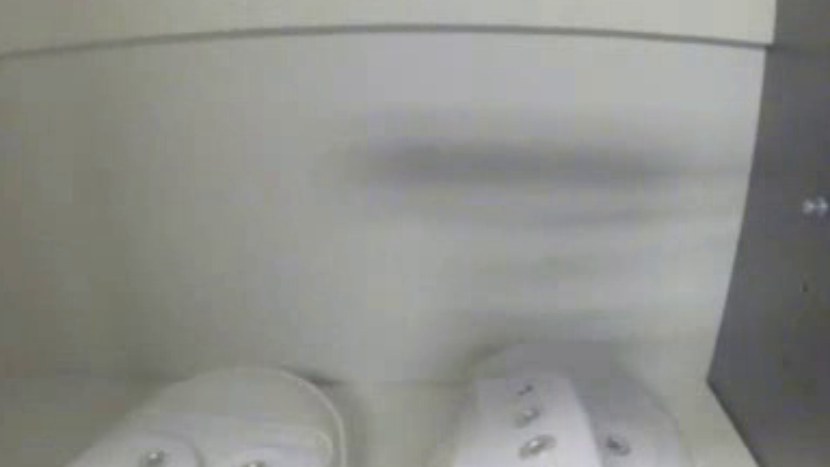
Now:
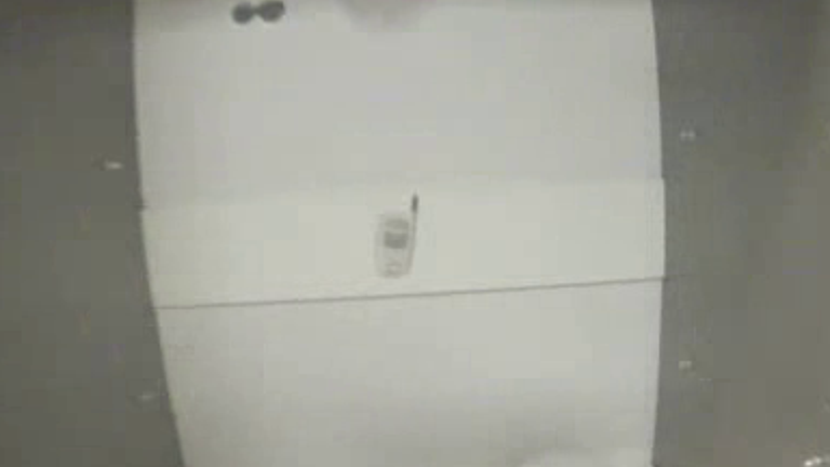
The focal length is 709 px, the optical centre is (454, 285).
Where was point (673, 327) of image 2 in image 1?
[780, 132]
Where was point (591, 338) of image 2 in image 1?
[621, 140]
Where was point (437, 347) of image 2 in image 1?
[324, 137]
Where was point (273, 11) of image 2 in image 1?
out of view
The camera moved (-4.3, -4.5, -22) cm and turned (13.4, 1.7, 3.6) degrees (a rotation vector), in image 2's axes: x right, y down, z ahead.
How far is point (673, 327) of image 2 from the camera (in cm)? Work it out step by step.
Match in image 1: (780, 132)
Lens distortion: too large to triangulate
Estimated depth ≈ 44.6 cm
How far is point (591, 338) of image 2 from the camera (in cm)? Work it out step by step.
Match in image 1: (621, 140)
Lens distortion: too large to triangulate
Estimated depth ≈ 46.8 cm
